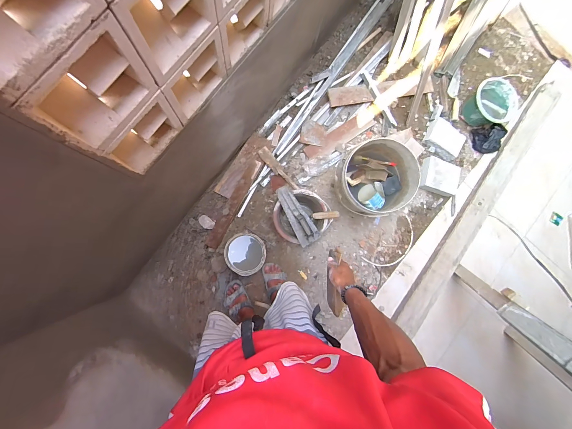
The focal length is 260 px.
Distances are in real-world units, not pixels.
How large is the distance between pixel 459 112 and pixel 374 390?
5.418 feet

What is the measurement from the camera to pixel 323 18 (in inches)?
44.59

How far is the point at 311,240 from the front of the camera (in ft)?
3.863

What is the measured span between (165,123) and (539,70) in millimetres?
2057

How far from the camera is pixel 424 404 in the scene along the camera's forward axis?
220 millimetres

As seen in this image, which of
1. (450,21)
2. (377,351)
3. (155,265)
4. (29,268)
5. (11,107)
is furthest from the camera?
(450,21)

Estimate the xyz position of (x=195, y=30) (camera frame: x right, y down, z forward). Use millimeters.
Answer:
(-189, -386, 550)

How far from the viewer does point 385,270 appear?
4.460 feet

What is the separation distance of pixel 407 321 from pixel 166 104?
4.469 feet

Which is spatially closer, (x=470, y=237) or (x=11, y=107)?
(x=11, y=107)

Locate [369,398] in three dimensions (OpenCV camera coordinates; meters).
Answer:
(0.068, 0.150, 0.215)

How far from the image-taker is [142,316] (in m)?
1.177

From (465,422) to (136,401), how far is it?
36.61 inches

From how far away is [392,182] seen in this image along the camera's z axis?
1111 millimetres

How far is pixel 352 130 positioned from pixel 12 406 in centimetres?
151.0

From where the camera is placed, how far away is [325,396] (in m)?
0.238

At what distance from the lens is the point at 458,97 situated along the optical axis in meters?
1.437

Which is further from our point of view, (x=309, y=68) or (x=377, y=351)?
(x=309, y=68)

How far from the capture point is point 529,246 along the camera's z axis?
1.436m

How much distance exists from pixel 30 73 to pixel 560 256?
2.174 meters

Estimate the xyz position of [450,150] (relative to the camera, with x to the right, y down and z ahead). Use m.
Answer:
(0.872, -0.339, 1.390)

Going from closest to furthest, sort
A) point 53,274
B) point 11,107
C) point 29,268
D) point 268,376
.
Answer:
point 268,376, point 11,107, point 29,268, point 53,274

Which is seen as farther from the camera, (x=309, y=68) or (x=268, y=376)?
(x=309, y=68)
